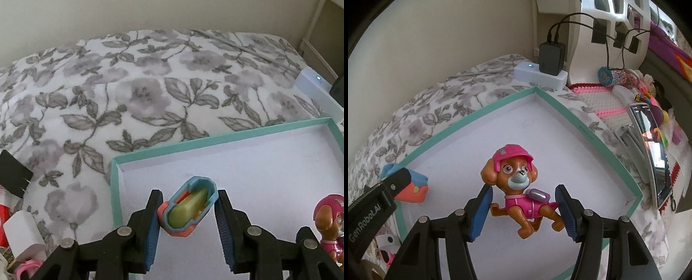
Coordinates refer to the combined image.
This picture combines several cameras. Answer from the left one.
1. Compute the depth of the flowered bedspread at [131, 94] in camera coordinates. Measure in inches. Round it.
Around 9 in.
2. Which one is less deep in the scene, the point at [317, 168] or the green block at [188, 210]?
The green block at [188, 210].
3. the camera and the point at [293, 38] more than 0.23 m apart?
Yes.
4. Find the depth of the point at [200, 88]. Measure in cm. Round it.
Around 24 cm.
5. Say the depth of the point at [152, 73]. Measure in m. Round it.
Around 0.27 m.
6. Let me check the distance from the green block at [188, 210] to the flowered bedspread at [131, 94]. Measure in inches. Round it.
Around 7 in.
